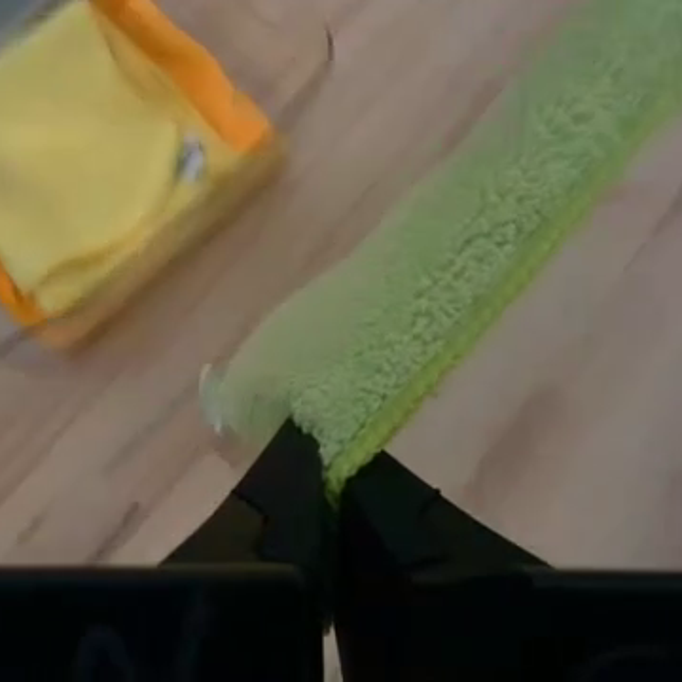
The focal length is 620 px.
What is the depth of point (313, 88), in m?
0.405
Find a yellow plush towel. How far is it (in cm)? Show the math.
Pixel: (93, 131)
Endpoints: (2, 52), (158, 231)
Apparent size = sqrt((158 - 2)^2 + (231 - 52)^2) = 237 px
True size ≈ 13.6 cm
Depth = focal length * true size / apparent size = 620 * 13.6 / 237 = 35.6 cm
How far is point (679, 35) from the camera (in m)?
0.128
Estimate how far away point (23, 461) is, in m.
0.366
